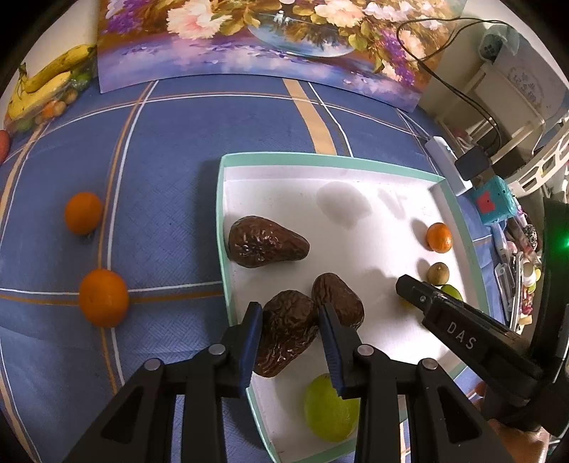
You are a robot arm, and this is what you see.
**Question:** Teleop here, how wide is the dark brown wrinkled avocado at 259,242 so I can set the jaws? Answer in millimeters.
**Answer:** 30 millimeters

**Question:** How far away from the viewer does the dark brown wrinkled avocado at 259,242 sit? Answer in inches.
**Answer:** 5.3 inches

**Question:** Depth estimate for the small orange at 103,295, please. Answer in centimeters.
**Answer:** 9.6 centimeters

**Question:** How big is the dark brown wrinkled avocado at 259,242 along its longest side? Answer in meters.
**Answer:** 0.048 meters

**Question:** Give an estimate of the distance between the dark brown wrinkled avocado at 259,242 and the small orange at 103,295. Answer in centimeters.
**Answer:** 10.8 centimeters

